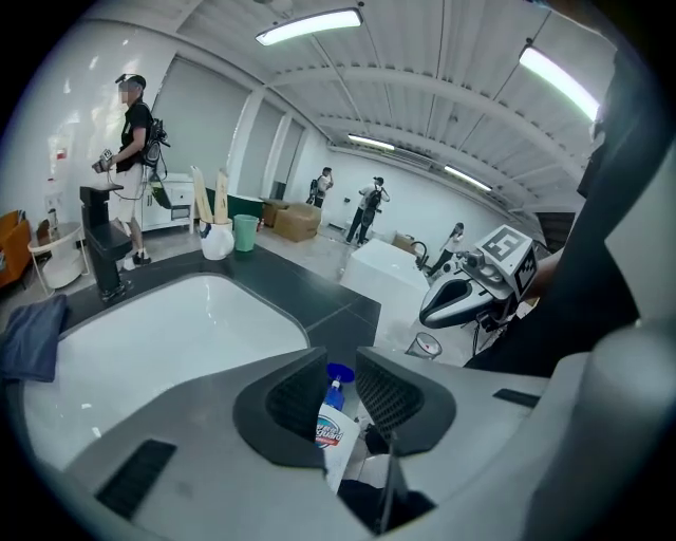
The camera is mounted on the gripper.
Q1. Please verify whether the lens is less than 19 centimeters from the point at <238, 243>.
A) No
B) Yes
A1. A

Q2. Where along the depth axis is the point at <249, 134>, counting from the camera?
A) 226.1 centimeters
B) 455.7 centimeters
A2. A

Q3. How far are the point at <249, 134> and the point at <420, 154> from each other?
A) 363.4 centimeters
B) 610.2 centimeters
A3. A

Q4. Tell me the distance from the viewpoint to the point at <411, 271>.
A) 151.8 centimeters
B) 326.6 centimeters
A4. A

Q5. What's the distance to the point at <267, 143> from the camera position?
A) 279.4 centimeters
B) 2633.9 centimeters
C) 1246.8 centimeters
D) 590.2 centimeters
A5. A

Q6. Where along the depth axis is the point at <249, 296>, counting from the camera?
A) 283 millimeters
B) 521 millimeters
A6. A

